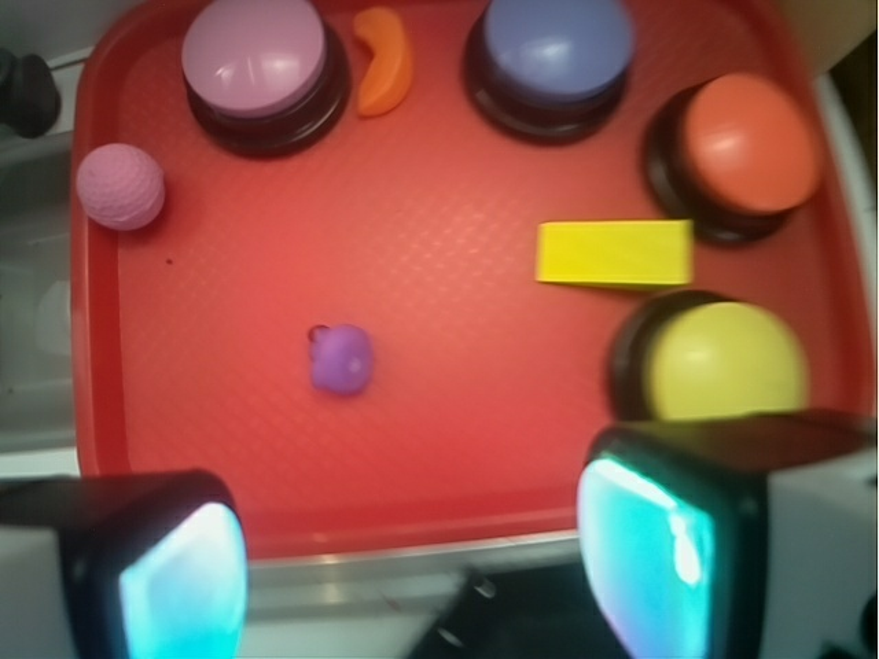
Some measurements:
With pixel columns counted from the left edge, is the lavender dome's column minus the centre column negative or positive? Negative.
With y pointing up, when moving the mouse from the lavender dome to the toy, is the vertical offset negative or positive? Negative.
